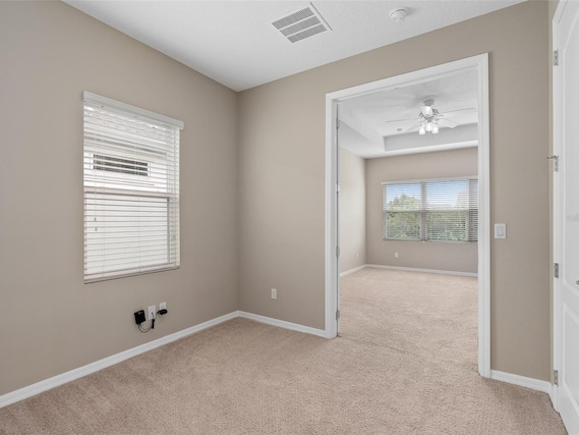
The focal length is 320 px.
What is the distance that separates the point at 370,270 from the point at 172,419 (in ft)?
19.9

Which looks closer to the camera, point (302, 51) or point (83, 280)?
point (83, 280)

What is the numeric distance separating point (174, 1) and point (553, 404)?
147 inches

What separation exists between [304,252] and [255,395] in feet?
5.10

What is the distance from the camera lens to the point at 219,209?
3614mm

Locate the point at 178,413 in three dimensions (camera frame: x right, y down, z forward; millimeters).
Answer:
(-691, 1213, 1938)

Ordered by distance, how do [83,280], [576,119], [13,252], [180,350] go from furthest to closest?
1. [180,350]
2. [83,280]
3. [13,252]
4. [576,119]

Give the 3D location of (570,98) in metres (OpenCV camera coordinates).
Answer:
(1.53, -0.65, 1.79)

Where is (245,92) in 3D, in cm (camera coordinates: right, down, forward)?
(-54, -152, 381)

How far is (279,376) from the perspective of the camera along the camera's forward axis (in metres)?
2.42

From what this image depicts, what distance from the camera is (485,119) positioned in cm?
246

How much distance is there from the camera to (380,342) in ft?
10.3

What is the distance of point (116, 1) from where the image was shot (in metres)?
2.25

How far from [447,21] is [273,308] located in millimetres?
3127

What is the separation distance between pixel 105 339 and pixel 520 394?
122 inches

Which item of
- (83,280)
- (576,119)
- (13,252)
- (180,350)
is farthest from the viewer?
(180,350)

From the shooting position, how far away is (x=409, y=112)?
5.18 m

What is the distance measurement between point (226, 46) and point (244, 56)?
0.23m

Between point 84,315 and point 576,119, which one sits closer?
point 576,119

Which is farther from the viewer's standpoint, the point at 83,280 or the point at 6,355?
the point at 83,280

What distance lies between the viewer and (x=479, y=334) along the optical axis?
251cm

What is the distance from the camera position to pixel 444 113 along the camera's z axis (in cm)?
531

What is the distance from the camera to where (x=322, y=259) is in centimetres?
328
